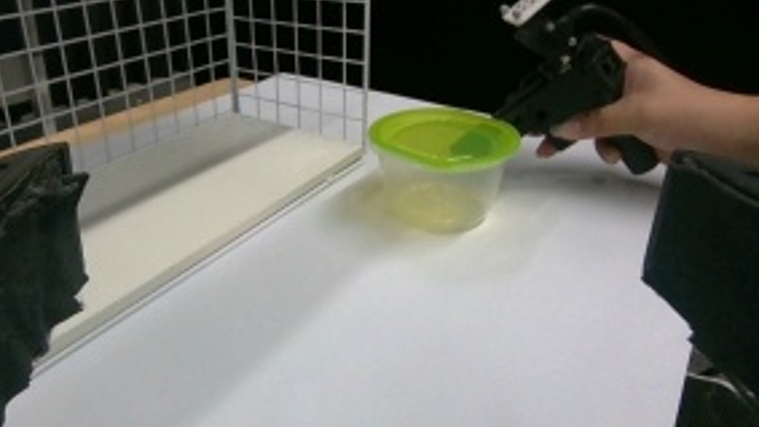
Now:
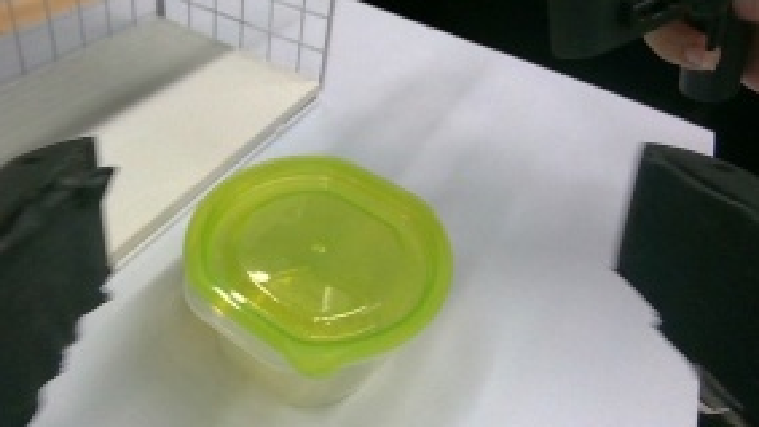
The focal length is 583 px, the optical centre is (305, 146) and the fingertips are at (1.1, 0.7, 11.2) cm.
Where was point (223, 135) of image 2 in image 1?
[283, 180]
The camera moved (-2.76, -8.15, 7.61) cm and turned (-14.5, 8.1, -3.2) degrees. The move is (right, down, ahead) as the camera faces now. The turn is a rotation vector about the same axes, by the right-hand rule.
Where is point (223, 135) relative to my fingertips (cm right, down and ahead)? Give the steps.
In image 1: (283, 180)
Lens distortion: small
Corrected for the turn = (283, 180) rotated by (14.5, -8.1, 3.2) degrees = (200, 26)
Shift in y = 26 - 135 = -109 px
Pixels from centre = 26 - 146 = -120 px
Depth = (focal length * move down - pixels from centre * move ahead) / shift = (583 * (-8.15) - (-120) * 7.61) / (-109) = (-4751.45 - (-913.2)) / (-109) = -3838.25 / (-109) = 35.2 cm
Right of the camera = (x - centre x) * depth / focal length = (223 - 305) * 35.2 / 583 = -5.0 cm
Down from the camera = (y - centre y) * depth / focal length = (135 - 146) * 35.2 / 583 = -0.7 cm
Offset = (right, down, depth) - fingertips = (-5.0, -0.7, 35.2) - (1.1, 0.7, 11.2) = (-6.1, -1.4, 24.0) cm
Between the fingers? no
